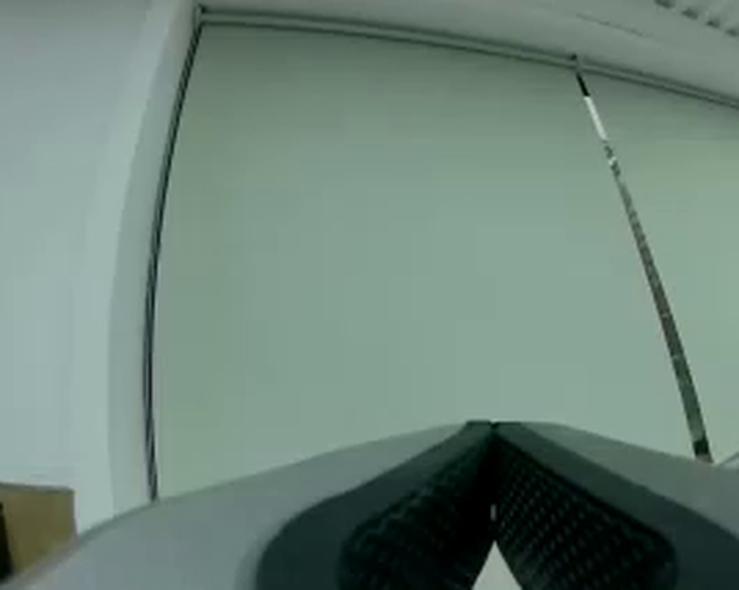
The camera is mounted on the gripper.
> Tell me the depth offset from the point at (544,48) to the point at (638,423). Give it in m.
Around -0.37 m
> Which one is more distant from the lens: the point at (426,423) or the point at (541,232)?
The point at (541,232)
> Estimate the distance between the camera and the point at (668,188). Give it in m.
Around 1.50 m
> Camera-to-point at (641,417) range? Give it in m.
Around 1.21 m
